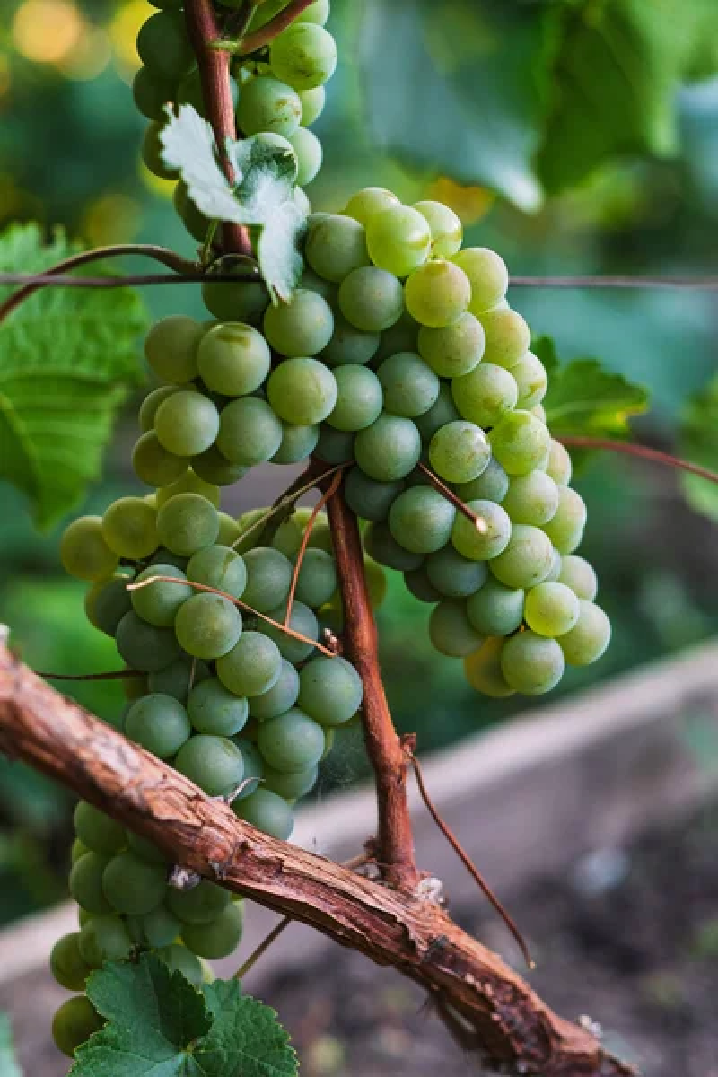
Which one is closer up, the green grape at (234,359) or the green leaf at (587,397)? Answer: The green grape.
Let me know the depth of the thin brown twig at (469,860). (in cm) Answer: 35.4 cm.
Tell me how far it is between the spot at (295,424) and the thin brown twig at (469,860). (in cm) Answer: 10.5 cm.
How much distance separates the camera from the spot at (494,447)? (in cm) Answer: 32.5 cm.
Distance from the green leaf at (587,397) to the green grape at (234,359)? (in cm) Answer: 13.2 cm.
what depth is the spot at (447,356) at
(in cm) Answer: 31.5 cm.
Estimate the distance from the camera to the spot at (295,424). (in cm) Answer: 31.3 cm.
